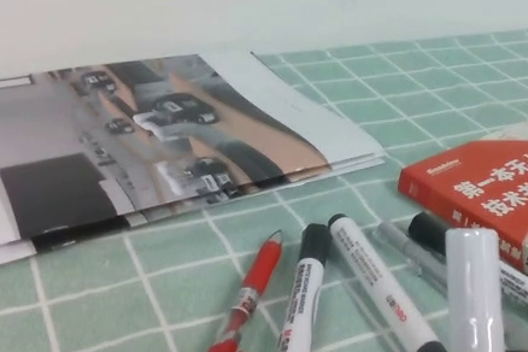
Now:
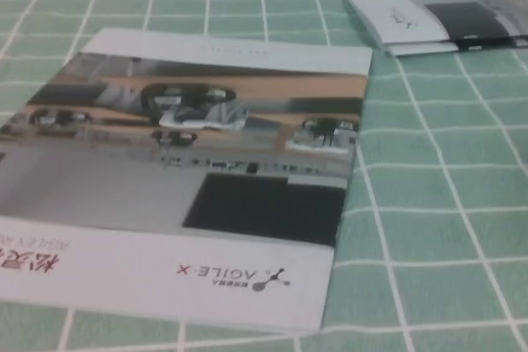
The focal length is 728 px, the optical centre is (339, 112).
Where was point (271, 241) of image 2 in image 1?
out of view
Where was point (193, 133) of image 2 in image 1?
out of view
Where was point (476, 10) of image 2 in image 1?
[76, 170]
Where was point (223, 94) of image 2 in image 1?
out of view
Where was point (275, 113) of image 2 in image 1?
out of view
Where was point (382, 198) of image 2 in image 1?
out of view
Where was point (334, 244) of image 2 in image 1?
out of view
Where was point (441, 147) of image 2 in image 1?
out of view
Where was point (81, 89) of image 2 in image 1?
out of view
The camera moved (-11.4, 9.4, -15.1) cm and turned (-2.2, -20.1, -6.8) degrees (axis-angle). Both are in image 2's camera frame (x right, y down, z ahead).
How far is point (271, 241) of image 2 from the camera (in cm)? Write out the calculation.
Match in image 1: out of view, so can't triangulate
Depth by eye ≈ 36.0 cm
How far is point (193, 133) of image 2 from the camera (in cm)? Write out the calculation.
Match in image 1: out of view, so can't triangulate
Depth by eye ≈ 44.5 cm
